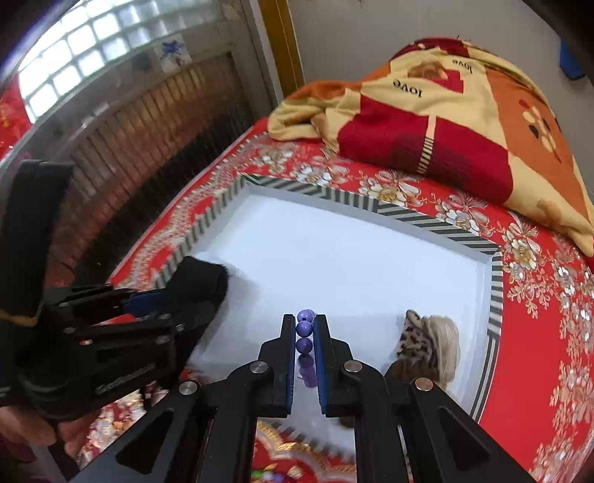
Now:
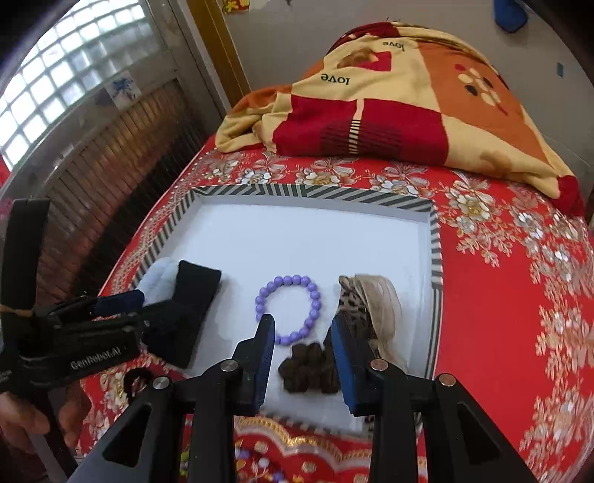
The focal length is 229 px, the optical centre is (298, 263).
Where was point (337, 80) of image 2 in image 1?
[409, 90]
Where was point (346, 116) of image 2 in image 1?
[418, 131]
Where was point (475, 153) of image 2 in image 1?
[533, 199]
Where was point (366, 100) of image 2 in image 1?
[438, 119]
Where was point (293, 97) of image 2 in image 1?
[363, 97]
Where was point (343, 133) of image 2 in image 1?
[415, 149]
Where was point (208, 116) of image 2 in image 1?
[257, 98]
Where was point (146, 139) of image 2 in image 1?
[189, 110]
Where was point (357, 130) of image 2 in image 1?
[430, 150]
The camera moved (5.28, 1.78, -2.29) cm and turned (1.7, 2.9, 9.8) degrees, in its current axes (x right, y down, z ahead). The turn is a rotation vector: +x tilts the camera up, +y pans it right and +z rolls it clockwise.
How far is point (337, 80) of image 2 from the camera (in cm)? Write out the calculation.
Same point in image 1: (409, 90)
Lens distortion: too large to triangulate
Estimated depth ≈ 31.5 cm
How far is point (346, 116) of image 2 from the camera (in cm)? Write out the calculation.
Same point in image 1: (418, 131)
Lens distortion: too large to triangulate
Estimated depth ≈ 29.9 cm
